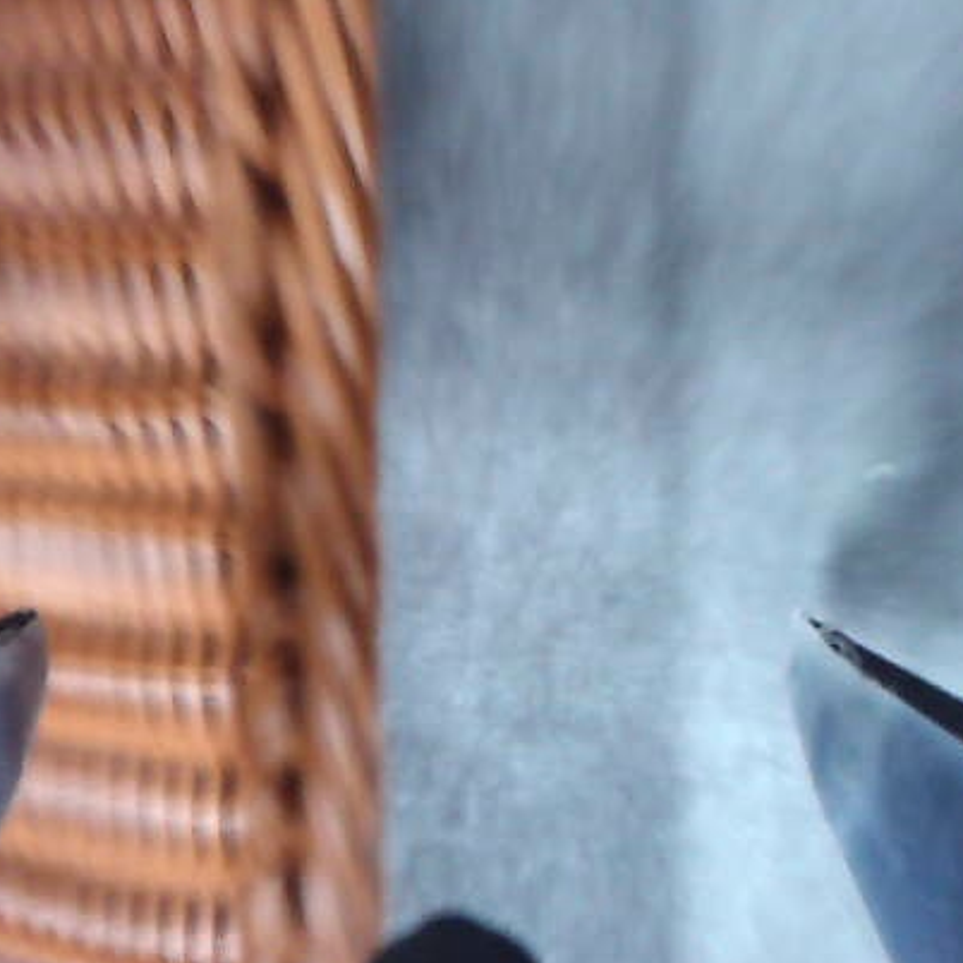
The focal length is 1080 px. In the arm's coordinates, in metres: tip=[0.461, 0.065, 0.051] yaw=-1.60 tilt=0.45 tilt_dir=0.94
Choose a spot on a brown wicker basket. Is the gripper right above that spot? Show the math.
Brown wicker basket: at (20, 243)
Spot straight below the gripper: (506, 589)
Error right in the image: about -0.074 m
Error up in the image: about 0.050 m
Image right, in the arm's axes = (cos(yaw), sin(yaw)) = (cos(-1.60), sin(-1.60)) = (-0.029, -1.000)
Image up, in the arm's axes = (-sin(yaw), cos(yaw)) = (1.000, -0.029)
Move = error right * image right + error up * image up = -0.074 * (-0.029, -1.000) + 0.050 * (1.000, -0.029) = (0.052, 0.073) m
Goal = tip + move = (0.461, 0.065) + (0.052, 0.073) = (0.513, 0.138) m
Distance to move = sqrt(0.052^2 + 0.073^2) = 0.090 m
Lined up (within 0.02 m)? 0.090 >= 0.02, so no
